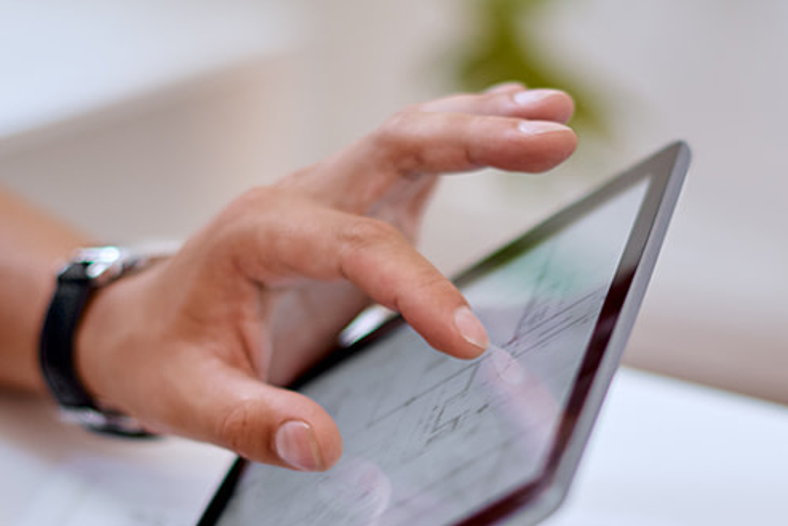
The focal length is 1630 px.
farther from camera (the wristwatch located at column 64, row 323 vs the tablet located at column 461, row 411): wristwatch
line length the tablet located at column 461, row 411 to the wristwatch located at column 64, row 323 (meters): 0.22
